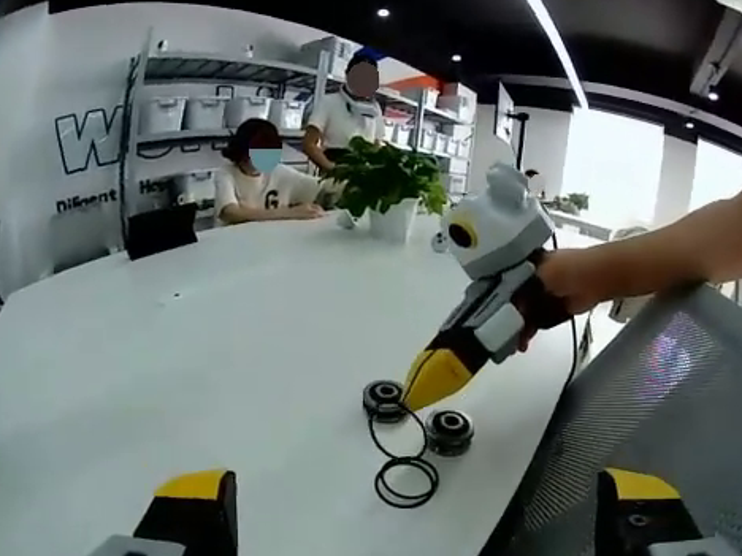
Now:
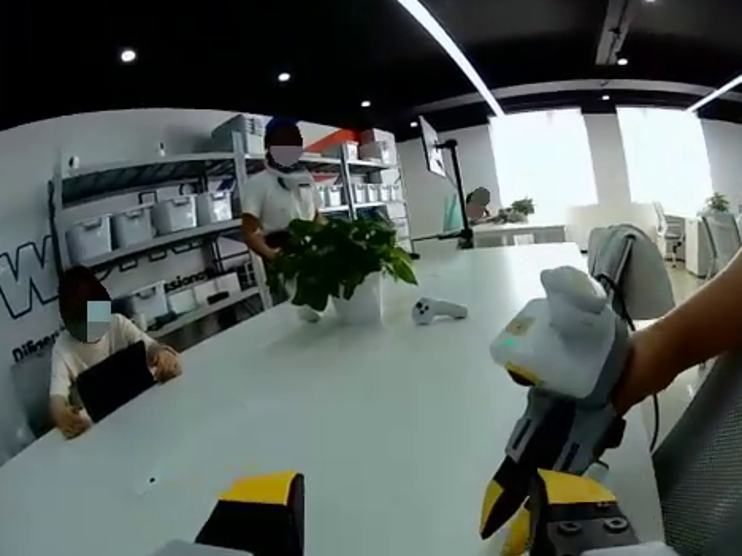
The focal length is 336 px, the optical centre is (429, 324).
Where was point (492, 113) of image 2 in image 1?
[577, 103]
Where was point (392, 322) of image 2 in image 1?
[413, 244]
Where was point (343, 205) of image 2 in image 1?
[408, 145]
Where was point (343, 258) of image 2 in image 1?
[387, 177]
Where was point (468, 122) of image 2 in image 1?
[550, 105]
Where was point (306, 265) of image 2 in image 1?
[355, 176]
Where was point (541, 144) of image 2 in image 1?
[615, 148]
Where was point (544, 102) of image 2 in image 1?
[630, 109]
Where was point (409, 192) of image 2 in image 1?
[476, 153]
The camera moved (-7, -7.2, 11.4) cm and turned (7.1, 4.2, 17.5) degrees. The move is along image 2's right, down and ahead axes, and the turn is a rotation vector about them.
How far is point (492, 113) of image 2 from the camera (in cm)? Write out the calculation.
Same point in image 1: (577, 103)
Lens distortion: too large to triangulate
Estimated depth ~ 482.6 cm
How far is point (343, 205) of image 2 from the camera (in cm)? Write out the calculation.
Same point in image 1: (408, 145)
Lens distortion: too large to triangulate
Estimated depth ~ 352.8 cm
